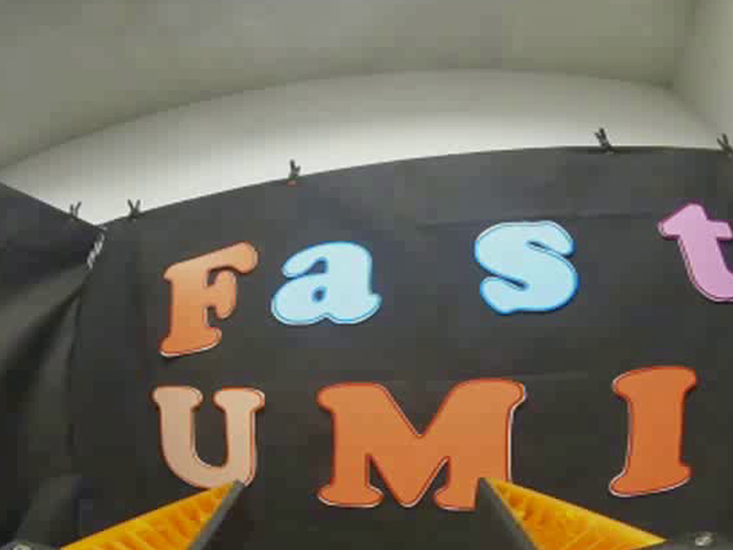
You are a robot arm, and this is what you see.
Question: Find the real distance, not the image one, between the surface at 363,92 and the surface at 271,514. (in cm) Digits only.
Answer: 161.1

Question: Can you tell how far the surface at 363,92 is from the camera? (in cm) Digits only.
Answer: 159.1

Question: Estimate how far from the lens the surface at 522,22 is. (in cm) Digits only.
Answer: 140.1

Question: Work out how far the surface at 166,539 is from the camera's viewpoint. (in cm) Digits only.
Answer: 8.6

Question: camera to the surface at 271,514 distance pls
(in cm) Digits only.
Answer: 63.5

